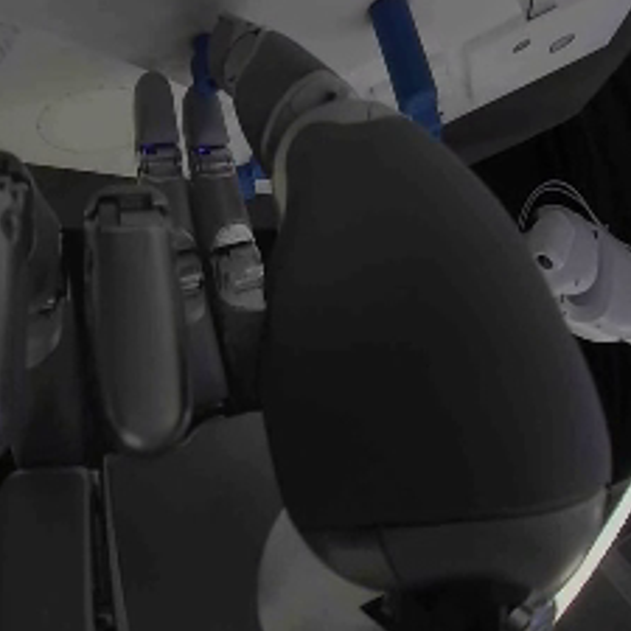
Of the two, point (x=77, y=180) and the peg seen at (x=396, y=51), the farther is point (x=77, y=180).
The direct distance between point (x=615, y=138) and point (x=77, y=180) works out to 1525mm.
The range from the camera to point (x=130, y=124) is 167mm.
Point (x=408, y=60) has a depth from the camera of 120mm.
